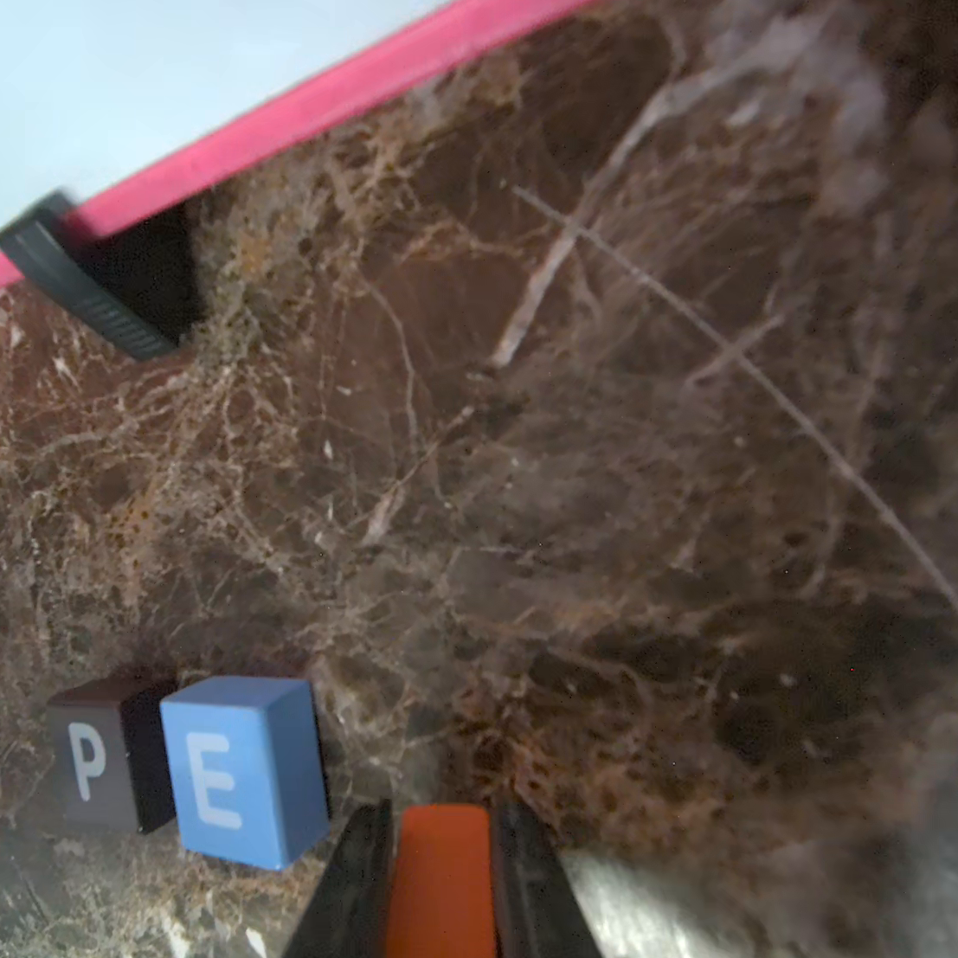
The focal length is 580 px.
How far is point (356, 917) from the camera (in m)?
0.069
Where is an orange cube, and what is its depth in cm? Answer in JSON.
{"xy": [437, 947], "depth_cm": 7.5}
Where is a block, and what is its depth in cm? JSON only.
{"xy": [241, 734], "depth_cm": 11.2}
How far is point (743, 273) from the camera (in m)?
0.079
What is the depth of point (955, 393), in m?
0.070
